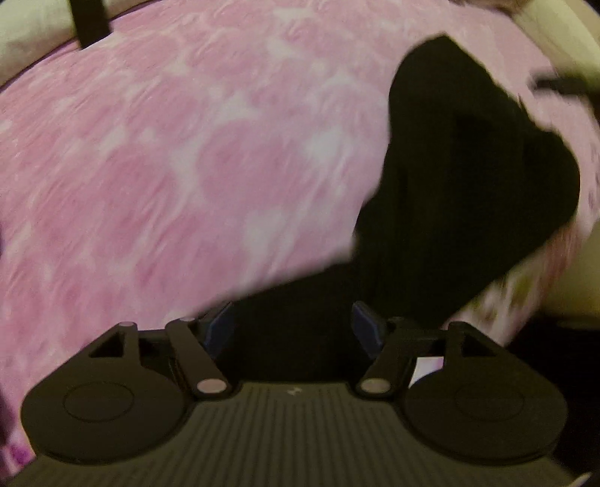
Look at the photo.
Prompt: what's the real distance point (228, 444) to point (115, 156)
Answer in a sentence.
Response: They're about 319 millimetres apart.

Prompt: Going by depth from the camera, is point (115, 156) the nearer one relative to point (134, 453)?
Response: No.

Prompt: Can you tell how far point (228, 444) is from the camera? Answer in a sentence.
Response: I'd say 42 millimetres.

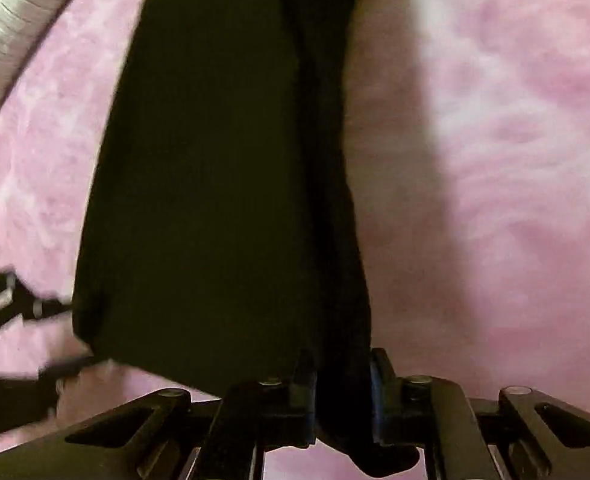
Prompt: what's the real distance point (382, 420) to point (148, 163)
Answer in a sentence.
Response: They're about 222 millimetres apart.

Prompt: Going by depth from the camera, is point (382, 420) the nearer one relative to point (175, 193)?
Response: Yes.

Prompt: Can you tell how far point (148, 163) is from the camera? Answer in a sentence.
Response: I'd say 262 millimetres.

